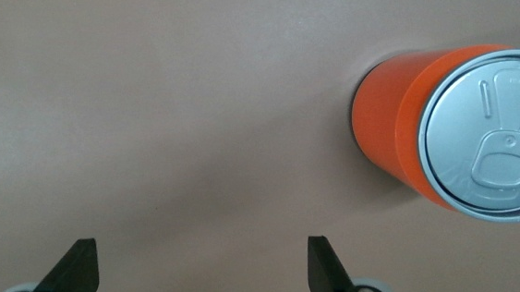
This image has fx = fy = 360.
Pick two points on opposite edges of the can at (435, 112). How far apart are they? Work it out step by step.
Actual size ≈ 16.2 cm
Opposite edges: (435, 51), (435, 202)
Apparent size = 202 − 51 = 151 px
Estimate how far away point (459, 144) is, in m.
0.340
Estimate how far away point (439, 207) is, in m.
0.551
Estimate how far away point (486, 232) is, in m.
0.550
